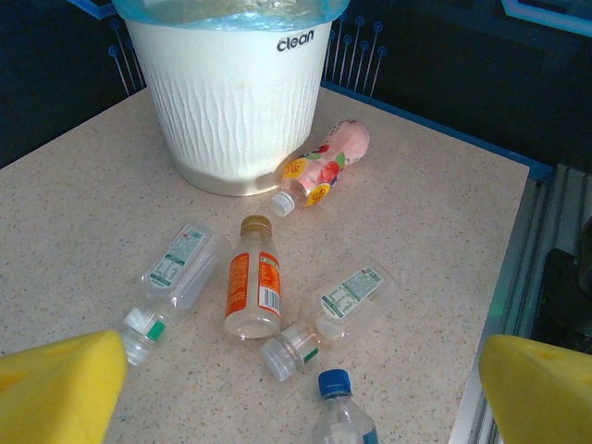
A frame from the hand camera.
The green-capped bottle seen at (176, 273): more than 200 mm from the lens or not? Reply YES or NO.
YES
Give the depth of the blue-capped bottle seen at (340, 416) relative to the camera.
approximately 329 mm
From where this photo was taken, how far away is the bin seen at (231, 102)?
approximately 412 mm
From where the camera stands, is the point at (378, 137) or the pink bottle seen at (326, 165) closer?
the pink bottle seen at (326, 165)
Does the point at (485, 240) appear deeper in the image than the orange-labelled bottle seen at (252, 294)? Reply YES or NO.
YES
